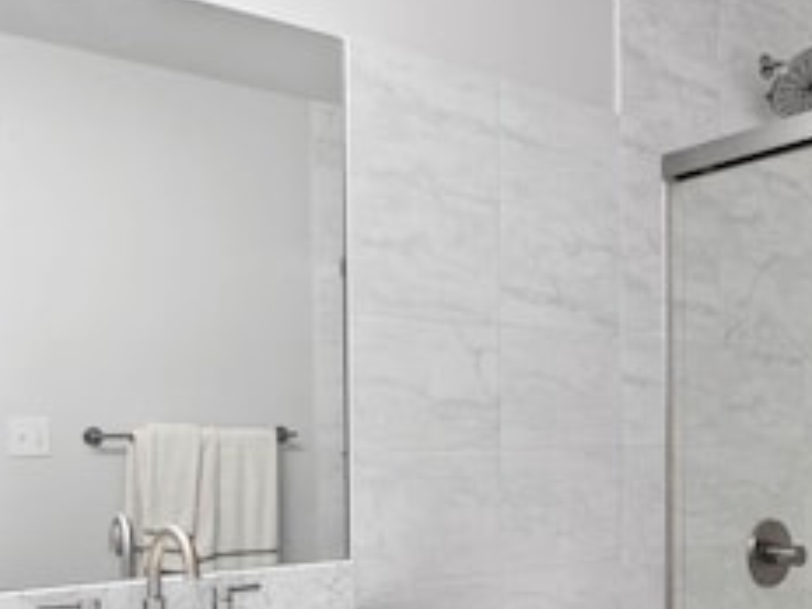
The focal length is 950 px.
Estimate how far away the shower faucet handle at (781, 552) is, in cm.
231.1
